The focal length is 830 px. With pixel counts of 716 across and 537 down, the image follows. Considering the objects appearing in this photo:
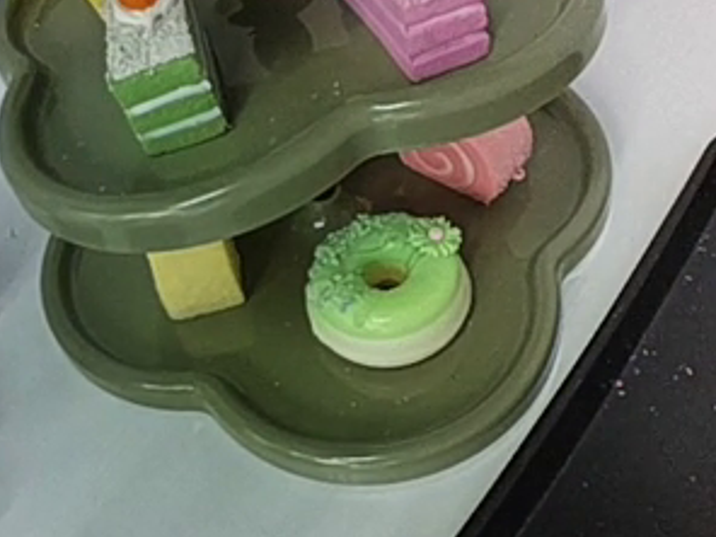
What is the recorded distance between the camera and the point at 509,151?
374mm

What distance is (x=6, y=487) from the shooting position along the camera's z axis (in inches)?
13.19

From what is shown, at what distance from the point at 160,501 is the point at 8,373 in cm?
10.8

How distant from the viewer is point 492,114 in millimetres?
236

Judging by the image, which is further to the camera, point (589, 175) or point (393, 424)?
point (589, 175)

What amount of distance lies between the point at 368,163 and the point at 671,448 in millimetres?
198

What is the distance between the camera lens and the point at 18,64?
0.29 metres

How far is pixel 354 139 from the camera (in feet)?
0.77

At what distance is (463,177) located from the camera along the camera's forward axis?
1.256 feet

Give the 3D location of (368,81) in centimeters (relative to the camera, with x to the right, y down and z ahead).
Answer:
(0.4, -5.9, 25.8)

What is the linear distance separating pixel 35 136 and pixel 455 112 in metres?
0.14

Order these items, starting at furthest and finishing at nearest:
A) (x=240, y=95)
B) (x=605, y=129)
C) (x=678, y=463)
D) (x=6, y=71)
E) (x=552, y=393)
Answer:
(x=605, y=129) → (x=552, y=393) → (x=678, y=463) → (x=6, y=71) → (x=240, y=95)

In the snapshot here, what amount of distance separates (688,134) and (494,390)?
19.1 cm

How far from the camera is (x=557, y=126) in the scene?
410 millimetres

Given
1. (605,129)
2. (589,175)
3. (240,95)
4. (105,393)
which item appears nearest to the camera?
(240,95)

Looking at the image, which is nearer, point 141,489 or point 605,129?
point 141,489

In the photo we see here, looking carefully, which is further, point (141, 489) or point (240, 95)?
point (141, 489)

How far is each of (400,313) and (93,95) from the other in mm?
143

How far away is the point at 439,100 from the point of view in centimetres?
23.1

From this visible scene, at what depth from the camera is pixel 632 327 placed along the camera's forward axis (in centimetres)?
33.7

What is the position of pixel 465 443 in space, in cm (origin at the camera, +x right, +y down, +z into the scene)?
(4.2, 6.7, 31.5)

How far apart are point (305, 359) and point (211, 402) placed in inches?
1.77

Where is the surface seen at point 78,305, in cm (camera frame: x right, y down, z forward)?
(-13.3, 1.7, 38.2)
